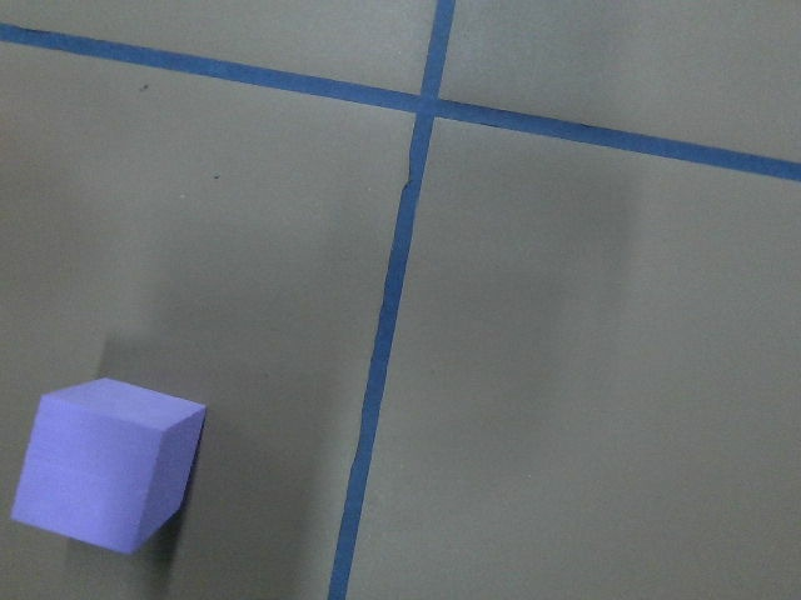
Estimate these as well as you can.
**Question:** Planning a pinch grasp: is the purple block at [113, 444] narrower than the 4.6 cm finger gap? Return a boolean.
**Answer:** False

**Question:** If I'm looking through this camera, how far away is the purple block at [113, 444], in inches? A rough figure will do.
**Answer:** The depth is 11 in.

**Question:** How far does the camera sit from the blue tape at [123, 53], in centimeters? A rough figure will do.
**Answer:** It's about 32 cm away.

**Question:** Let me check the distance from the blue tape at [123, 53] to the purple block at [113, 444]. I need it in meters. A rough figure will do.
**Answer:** Straight line: 0.21 m.

